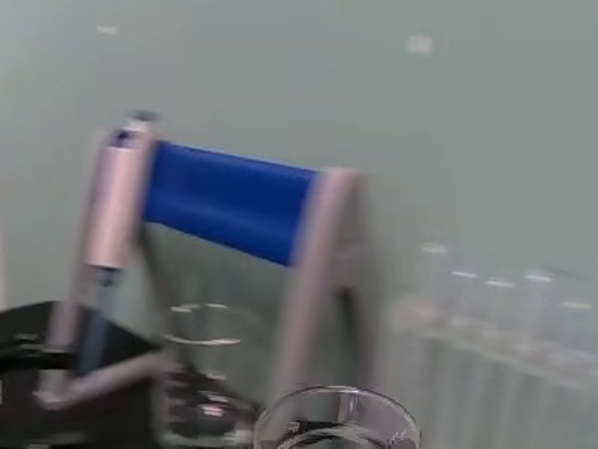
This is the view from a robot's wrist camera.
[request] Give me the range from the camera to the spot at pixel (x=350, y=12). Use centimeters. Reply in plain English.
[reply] The depth of the spot at pixel (x=350, y=12) is 47.6 cm.
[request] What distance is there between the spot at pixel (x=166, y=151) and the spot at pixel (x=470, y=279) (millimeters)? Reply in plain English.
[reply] The 3D distance between the spot at pixel (x=166, y=151) and the spot at pixel (x=470, y=279) comes to 278 mm.
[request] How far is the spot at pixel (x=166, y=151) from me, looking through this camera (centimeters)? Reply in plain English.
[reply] In camera coordinates, the spot at pixel (x=166, y=151) has a depth of 51.0 cm.
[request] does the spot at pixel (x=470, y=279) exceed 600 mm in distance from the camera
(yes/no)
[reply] no
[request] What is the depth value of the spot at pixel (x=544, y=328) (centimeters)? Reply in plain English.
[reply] Along the camera's viewing axis, the spot at pixel (x=544, y=328) is 34.9 cm out.
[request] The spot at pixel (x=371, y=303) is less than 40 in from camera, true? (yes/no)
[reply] yes
